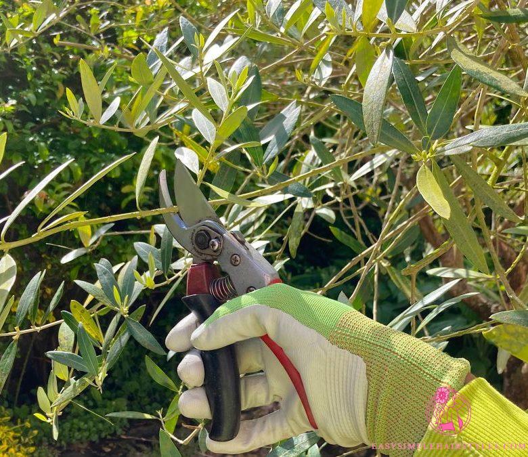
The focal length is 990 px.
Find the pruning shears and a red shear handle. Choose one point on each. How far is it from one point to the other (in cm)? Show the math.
Pruning shears: pixel (220, 290), depth ~ 71.9 cm
Red shear handle: pixel (292, 376), depth ~ 68.4 cm
Gap in the image plane ~ 7.6 cm
Depth gap = 71.9 - 68.4 = 3.5 cm
Straight-line distance = sqrt(gap in the image plane**2 + depth gap**2) = sqrt(7.6**2 + 3.5**2) = 8.4 cm
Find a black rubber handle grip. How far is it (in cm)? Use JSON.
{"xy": [219, 376], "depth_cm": 69.0}
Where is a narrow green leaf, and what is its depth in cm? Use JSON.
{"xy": [460, 224], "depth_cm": 65.4}
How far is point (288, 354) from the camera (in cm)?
68.1
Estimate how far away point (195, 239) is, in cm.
71.1
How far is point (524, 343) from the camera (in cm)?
64.9
